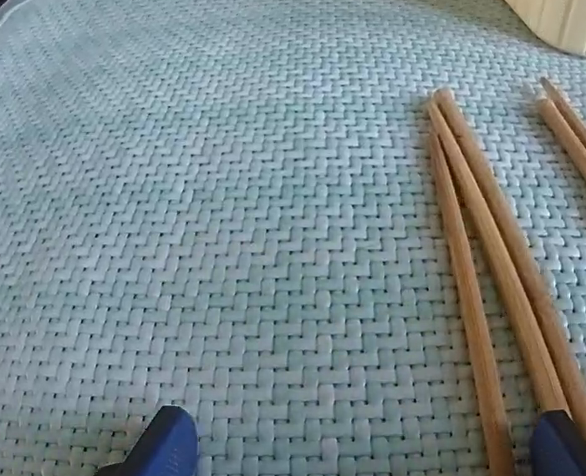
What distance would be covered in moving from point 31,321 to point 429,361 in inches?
4.70

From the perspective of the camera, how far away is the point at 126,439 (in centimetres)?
12.0

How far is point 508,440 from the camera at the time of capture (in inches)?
4.29

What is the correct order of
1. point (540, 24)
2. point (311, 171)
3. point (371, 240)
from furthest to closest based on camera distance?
point (540, 24) → point (311, 171) → point (371, 240)

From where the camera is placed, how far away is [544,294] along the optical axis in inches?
5.29

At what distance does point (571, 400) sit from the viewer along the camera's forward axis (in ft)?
0.371

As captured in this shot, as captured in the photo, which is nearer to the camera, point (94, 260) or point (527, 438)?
point (527, 438)

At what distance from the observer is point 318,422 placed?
0.119m

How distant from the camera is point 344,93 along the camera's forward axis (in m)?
0.207

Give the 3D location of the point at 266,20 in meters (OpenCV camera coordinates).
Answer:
(-0.017, -0.116, 0.258)

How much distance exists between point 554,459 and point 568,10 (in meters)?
0.213

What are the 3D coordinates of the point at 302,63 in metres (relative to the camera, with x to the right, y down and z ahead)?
(0.003, -0.079, 0.224)

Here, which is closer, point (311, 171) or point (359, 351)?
point (359, 351)

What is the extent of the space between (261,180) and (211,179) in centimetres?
1.8

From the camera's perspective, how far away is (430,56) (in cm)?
22.3

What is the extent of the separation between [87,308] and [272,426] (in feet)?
0.224

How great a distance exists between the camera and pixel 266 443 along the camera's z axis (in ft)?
0.383

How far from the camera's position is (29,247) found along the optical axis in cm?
16.7

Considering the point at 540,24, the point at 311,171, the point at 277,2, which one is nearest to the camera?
the point at 311,171

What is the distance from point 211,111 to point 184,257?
76mm

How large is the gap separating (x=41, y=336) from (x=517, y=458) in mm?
137

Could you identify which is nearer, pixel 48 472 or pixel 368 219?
pixel 48 472

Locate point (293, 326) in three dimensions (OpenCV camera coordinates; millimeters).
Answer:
(0, 24, 137)
